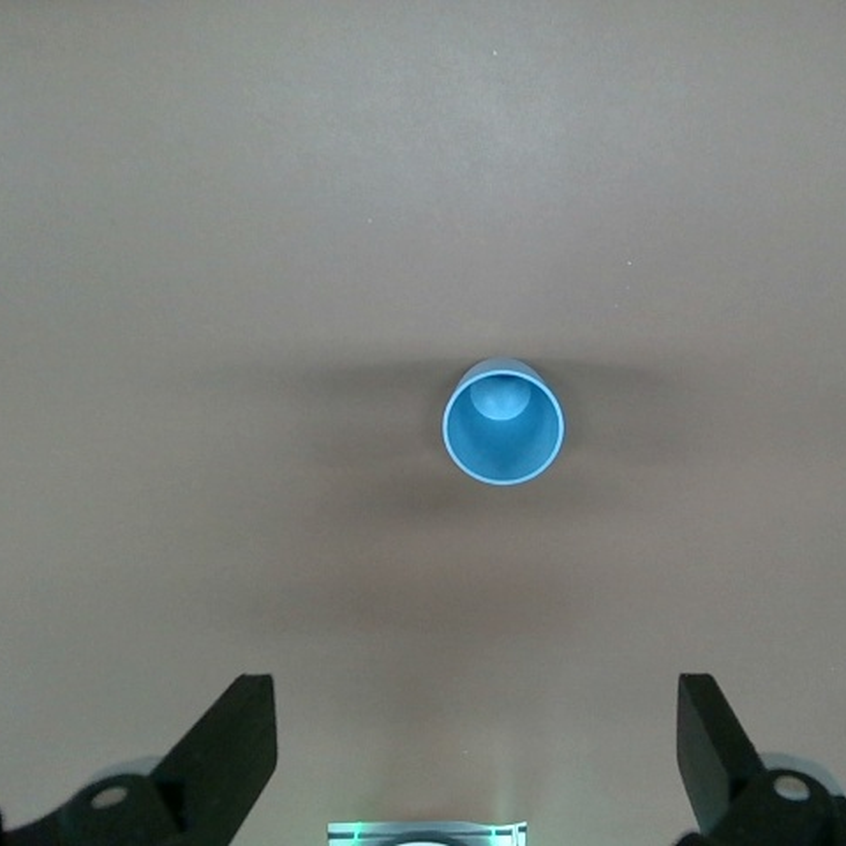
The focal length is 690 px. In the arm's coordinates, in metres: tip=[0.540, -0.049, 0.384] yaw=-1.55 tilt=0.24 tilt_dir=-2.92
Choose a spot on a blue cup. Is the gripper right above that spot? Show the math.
Blue cup: at (503, 425)
Where the gripper would land: (483, 371)
Offset right in the image ~ 0.014 m
Offset up in the image ~ -0.058 m
Image right, in the arm's axes = (cos(yaw), sin(yaw)) = (cos(-1.55), sin(-1.55)) = (0.021, -1.000)
Image up, in the arm's axes = (-sin(yaw), cos(yaw)) = (1.000, 0.021)
Move = offset right * image right + offset up * image up = 0.014 * (0.021, -1.000) + (-0.058) * (1.000, 0.021) = (-0.058, -0.015) m
New position = tip + move = (0.540, -0.049) + (-0.058, -0.015) = (0.482, -0.064) m
Length of the move = sqrt((-0.058)**2 + (-0.015)**2) = 0.060 m
Lined up (within 0.02 m)? 0.060 >= 0.02, so no
